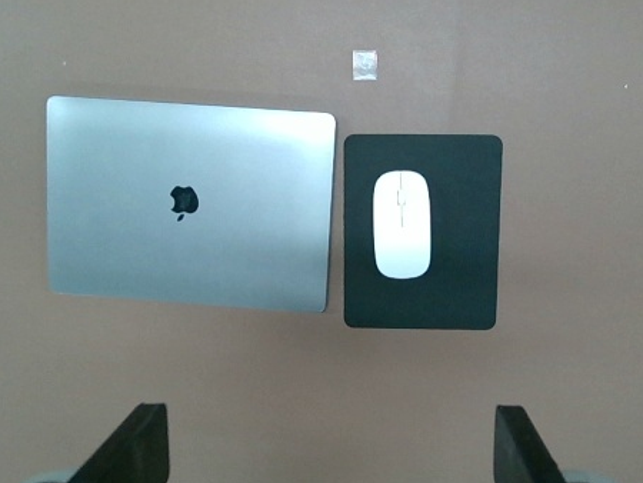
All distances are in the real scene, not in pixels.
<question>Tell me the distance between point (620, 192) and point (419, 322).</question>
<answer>25.0 cm</answer>
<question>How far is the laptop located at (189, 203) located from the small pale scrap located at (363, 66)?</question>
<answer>23.0 cm</answer>
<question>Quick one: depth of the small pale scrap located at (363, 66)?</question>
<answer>55.2 cm</answer>
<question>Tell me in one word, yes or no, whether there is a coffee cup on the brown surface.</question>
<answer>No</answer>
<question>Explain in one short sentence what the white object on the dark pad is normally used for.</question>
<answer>It is used to move the pointer and click on a computer.</answer>
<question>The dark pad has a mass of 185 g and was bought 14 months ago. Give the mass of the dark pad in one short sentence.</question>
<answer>The dark pad has a mass of 185 g.</answer>
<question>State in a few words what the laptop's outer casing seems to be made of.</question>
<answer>Silvery metal, likely aluminium</answer>
